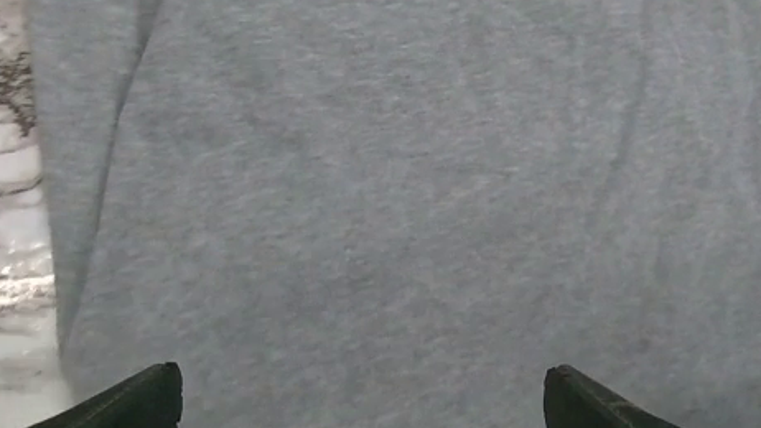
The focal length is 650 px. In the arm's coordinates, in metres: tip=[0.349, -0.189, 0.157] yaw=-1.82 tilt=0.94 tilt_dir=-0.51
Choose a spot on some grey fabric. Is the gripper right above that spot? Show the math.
Grey fabric: pixel (396, 155)
Spot straight below the gripper: (265, 348)
Offset right in the image ~ 0.060 m
Offset up in the image ~ 0.090 m
Image right, in the arm's axes = (cos(yaw), sin(yaw)) = (cos(-1.82), sin(-1.82)) = (-0.247, -0.969)
Image up, in the arm's axes = (-sin(yaw), cos(yaw)) = (0.969, -0.247)
Move = offset right * image right + offset up * image up = 0.060 * (-0.247, -0.969) + 0.090 * (0.969, -0.247) = (0.072, -0.080) m
Target = tip + move = (0.349, -0.189) + (0.072, -0.080) = (0.421, -0.269) m
Length of the move = sqrt(0.072**2 + (-0.080)**2) = 0.108 m
Lined up (within 0.02 m)? 0.108 >= 0.02, so no
